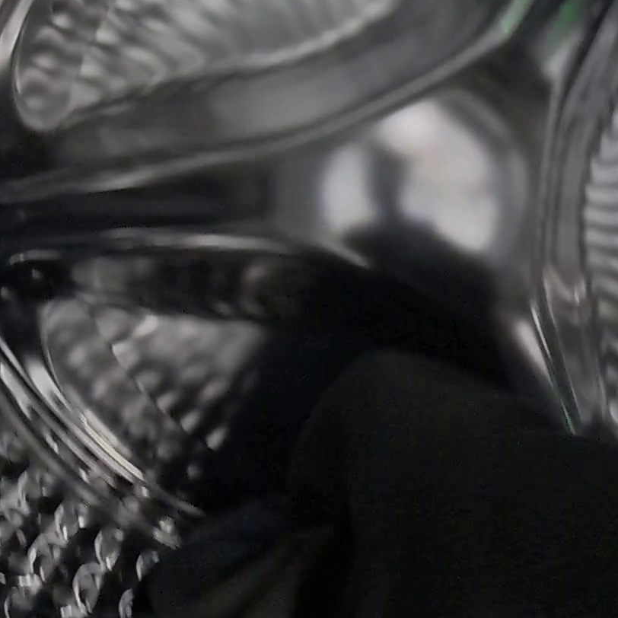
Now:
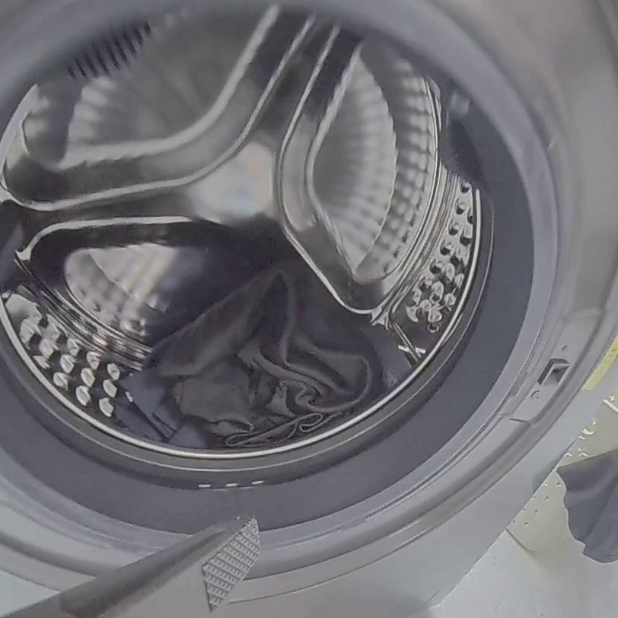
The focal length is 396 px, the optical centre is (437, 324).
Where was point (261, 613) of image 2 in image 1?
out of view
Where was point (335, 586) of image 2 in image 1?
out of view
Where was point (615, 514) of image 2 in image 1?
out of view
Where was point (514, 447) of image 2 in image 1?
out of view
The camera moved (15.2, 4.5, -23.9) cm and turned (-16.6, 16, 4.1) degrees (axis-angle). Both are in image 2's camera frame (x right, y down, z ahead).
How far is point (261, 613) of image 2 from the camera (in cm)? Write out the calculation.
In image 1: out of view, so can't triangulate
Depth by eye ~ 28.8 cm
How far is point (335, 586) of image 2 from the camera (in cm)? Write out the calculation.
In image 1: out of view, so can't triangulate
Depth by eye ~ 31.1 cm
